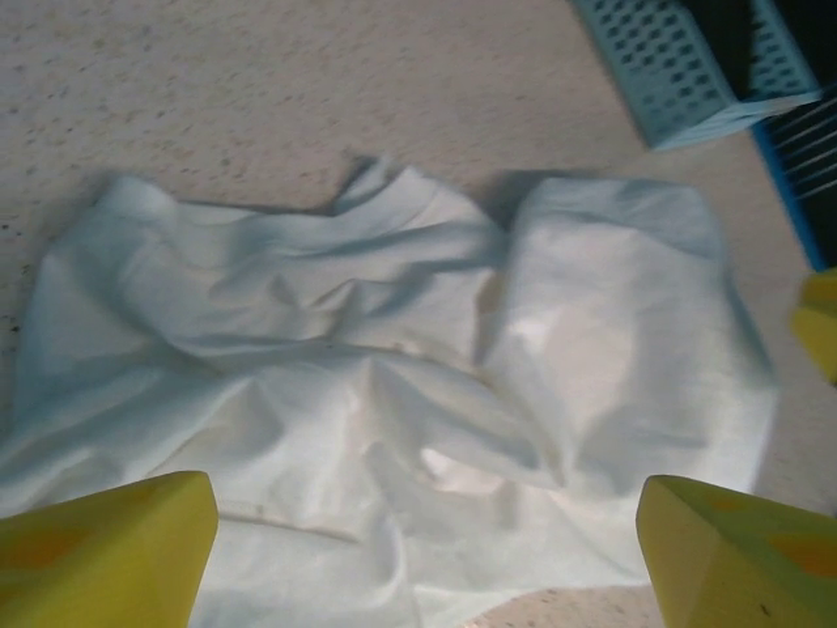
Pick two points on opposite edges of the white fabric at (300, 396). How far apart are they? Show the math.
True size ≈ 37.4 cm
Opposite edges: (16, 396), (774, 396)
Size in the image = 774 − 16 = 758 px
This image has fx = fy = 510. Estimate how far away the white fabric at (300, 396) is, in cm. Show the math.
Depth = focal length × true size / size in the image = 510 × 37.4 / 758 = 25.2 cm
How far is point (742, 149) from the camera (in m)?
0.596
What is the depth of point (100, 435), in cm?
18.7
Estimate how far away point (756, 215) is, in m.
0.564
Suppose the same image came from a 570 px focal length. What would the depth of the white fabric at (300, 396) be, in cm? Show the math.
Depth = focal length × true size / size in the image = 570 × 37.4 / 758 = 28.1 cm
